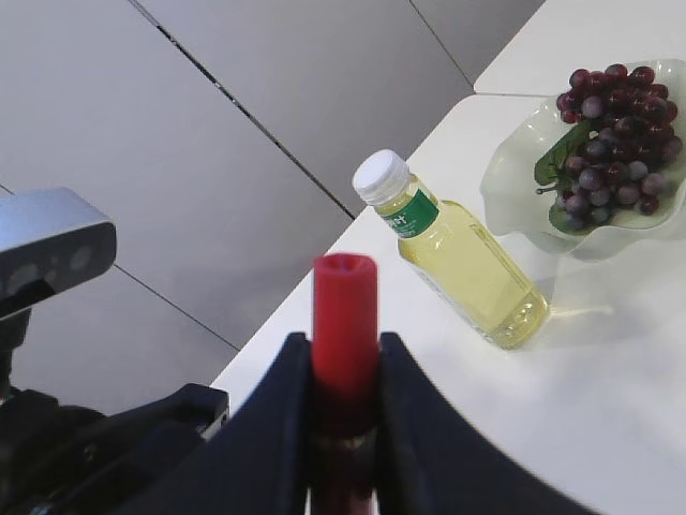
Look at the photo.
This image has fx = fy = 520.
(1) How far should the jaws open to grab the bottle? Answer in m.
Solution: 0.062 m
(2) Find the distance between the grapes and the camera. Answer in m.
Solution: 0.467 m
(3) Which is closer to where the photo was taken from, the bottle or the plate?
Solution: The bottle
